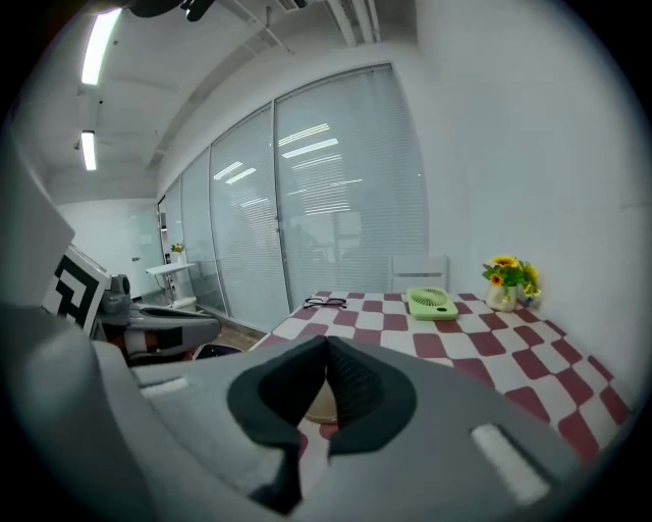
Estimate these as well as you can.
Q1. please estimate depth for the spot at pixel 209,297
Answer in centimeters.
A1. 198.6 cm

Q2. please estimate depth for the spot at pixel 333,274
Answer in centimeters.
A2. 114.7 cm

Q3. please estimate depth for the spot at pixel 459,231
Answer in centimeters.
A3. 75.1 cm

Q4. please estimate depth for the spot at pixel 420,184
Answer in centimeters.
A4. 81.1 cm

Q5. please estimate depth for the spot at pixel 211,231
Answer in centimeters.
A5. 163.0 cm

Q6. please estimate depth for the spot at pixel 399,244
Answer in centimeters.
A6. 93.2 cm

